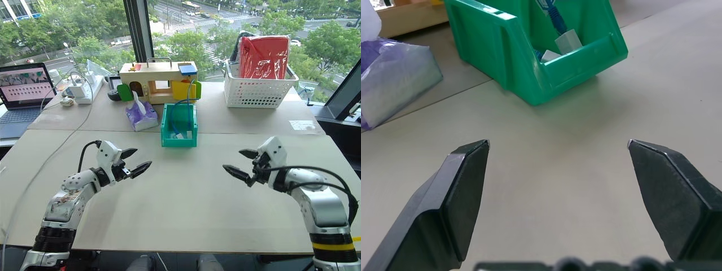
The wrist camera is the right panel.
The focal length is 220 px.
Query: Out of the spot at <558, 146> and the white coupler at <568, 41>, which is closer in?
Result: the spot at <558, 146>
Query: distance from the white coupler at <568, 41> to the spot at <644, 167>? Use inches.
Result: 7.2 inches
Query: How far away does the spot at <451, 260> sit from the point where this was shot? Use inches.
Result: 2.7 inches
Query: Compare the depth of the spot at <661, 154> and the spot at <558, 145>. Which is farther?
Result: the spot at <558, 145>
